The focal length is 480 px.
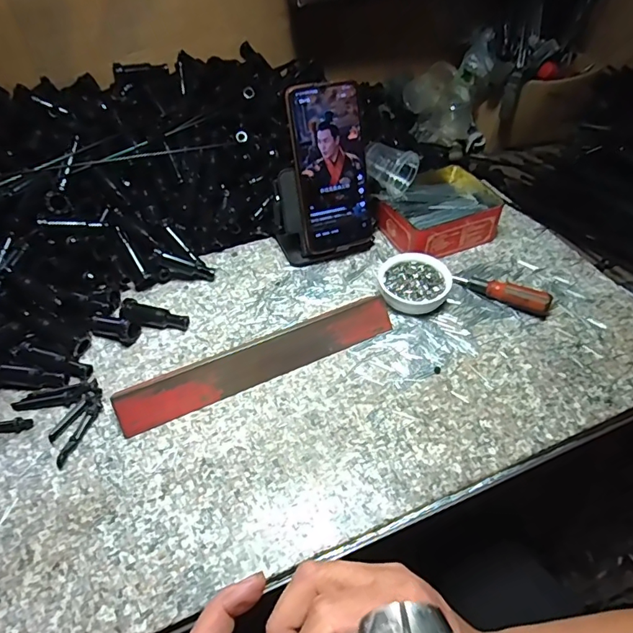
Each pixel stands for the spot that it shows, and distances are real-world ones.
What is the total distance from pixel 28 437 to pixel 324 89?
419 millimetres

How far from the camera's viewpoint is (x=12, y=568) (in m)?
0.34

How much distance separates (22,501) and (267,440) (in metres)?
0.19

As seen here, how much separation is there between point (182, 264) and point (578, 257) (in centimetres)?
44.4

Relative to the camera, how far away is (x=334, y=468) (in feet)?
1.25

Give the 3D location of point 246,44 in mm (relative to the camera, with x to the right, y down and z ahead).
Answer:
(-97, -372, 661)

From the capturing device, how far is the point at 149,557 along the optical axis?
337 mm

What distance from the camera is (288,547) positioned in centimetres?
34.0

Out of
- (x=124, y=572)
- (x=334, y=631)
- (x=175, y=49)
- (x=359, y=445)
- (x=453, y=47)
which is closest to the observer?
(x=334, y=631)

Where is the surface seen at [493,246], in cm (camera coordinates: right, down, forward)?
(20.9, -8.3, 57.0)

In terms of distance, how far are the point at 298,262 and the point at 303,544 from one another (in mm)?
305

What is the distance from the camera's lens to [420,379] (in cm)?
43.7

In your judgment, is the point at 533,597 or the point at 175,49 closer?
the point at 533,597

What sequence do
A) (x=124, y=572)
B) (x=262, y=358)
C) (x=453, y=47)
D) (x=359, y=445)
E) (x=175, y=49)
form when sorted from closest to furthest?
1. (x=124, y=572)
2. (x=359, y=445)
3. (x=262, y=358)
4. (x=175, y=49)
5. (x=453, y=47)

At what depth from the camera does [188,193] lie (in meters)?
0.55

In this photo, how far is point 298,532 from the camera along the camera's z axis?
34.7 centimetres

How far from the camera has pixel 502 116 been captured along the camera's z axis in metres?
0.71

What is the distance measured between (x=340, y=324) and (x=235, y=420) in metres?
0.13

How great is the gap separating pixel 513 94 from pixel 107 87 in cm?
55.3

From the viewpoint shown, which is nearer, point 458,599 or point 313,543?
point 313,543

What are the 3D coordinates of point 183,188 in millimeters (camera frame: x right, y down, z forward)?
(-151, -144, 545)

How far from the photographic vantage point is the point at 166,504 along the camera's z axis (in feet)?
1.19
